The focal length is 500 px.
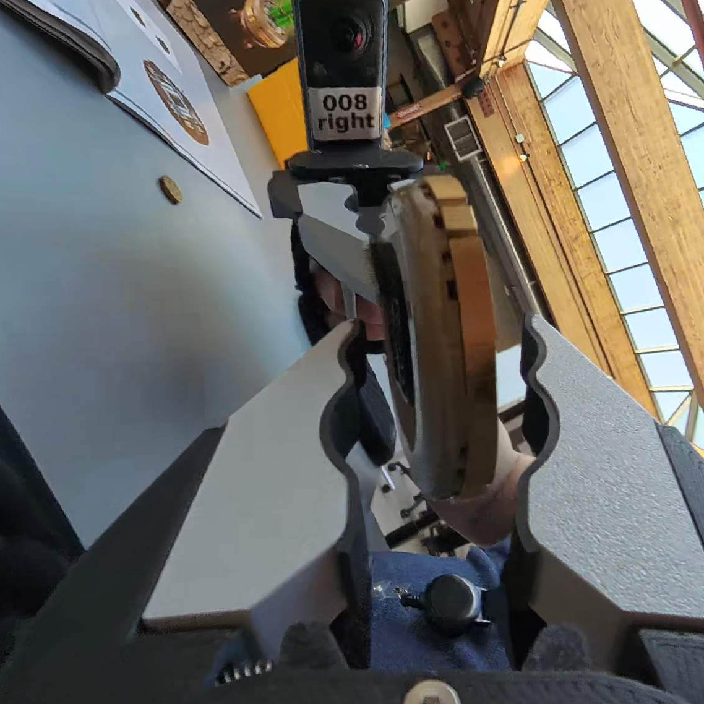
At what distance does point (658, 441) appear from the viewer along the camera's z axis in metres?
0.079

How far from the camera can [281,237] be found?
52.1 cm

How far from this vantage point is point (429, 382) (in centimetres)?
11.8

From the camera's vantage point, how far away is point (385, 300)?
17.0 cm

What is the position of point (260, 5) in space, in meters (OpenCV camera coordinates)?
(-0.075, -0.327, 0.509)

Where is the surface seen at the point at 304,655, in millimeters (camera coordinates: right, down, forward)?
(-4, 36, 59)

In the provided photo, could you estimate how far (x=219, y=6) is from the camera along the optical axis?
49.6 centimetres

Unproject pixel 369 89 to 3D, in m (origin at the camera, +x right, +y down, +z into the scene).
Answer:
(0.014, -0.141, 0.278)

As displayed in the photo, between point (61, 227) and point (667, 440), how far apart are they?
21.2cm

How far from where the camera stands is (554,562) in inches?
2.50

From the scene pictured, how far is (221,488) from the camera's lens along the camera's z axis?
0.086 m

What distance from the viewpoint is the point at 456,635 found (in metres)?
0.239

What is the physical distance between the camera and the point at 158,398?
212mm
